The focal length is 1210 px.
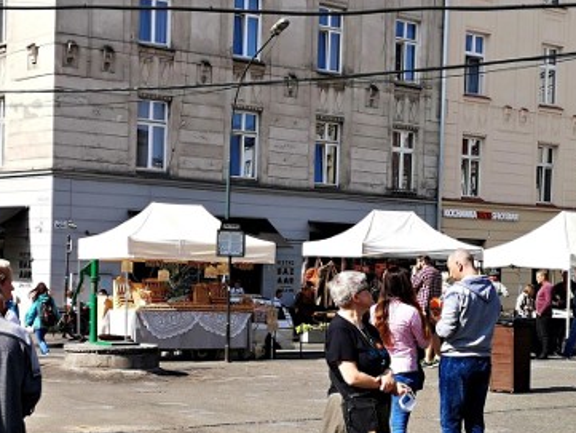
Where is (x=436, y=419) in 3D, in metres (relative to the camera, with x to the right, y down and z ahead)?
(1.70, 2.32, 13.77)

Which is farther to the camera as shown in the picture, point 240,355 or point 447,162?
point 447,162

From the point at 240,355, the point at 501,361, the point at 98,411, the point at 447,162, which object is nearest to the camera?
the point at 98,411

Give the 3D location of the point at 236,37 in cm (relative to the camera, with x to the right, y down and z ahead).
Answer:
(-141, -491, 3387)

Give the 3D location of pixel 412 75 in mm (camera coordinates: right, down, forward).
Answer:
(3798, -4264, 37331)

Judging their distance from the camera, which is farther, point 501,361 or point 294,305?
point 294,305

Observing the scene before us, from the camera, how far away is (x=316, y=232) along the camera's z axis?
35.2 metres

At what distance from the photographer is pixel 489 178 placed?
39605 mm

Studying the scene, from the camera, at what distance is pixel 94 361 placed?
19407 mm

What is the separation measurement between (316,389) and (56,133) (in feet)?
48.9

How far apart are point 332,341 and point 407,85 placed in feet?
103

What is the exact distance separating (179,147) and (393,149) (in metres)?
7.87

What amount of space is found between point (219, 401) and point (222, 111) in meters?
18.7

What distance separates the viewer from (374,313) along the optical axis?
28.3 ft

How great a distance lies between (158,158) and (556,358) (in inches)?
483

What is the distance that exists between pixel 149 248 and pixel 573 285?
1227 cm

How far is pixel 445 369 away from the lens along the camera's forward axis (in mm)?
9237

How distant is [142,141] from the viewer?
32.0 metres

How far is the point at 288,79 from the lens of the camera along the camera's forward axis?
34258 mm

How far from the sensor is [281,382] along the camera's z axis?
18.4 meters

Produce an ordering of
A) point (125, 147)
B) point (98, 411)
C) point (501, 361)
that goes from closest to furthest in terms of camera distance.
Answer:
point (98, 411), point (501, 361), point (125, 147)

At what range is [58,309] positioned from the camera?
29861 mm
